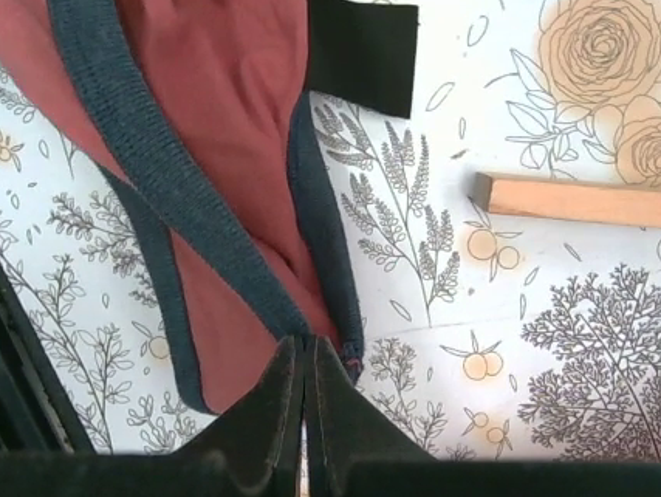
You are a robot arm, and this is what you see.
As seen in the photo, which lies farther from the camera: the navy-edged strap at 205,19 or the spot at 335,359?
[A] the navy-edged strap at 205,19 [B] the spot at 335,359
[A] the navy-edged strap at 205,19
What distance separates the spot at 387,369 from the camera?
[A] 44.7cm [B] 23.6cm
[B] 23.6cm
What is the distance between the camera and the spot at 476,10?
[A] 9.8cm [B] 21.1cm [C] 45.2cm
[B] 21.1cm
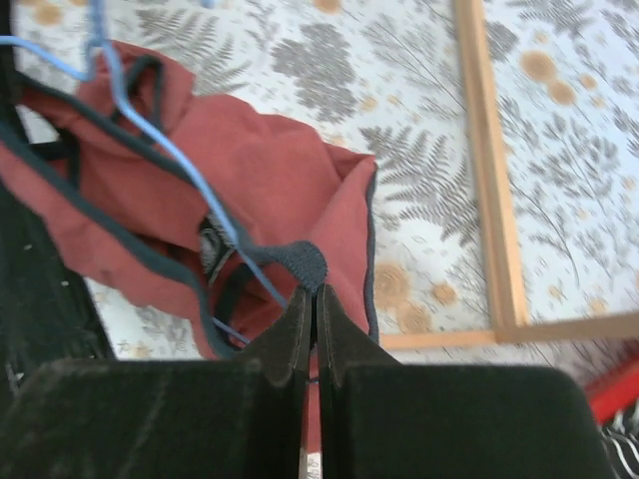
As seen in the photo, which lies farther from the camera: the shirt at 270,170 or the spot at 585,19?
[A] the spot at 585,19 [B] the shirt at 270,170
[A] the spot at 585,19
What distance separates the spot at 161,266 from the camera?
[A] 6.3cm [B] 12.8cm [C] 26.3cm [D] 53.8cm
[C] 26.3cm
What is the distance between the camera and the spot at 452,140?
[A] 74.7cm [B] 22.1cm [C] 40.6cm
[C] 40.6cm
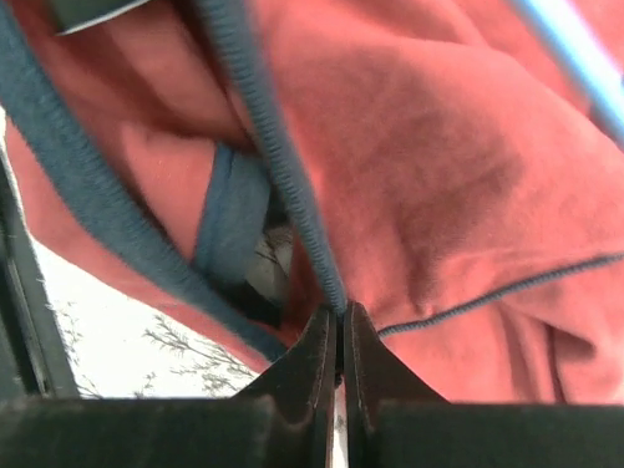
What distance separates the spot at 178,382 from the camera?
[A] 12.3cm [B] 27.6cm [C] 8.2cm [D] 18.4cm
[D] 18.4cm
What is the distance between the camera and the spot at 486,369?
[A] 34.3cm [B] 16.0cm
[B] 16.0cm
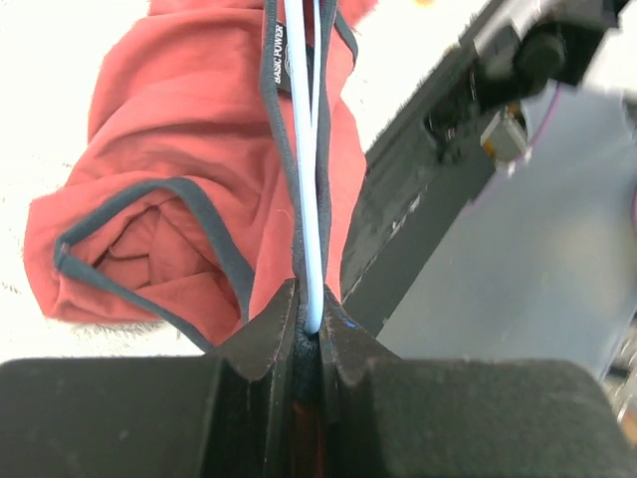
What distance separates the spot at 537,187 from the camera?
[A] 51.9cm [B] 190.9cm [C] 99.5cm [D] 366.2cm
[A] 51.9cm
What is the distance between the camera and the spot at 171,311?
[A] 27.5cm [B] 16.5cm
[A] 27.5cm
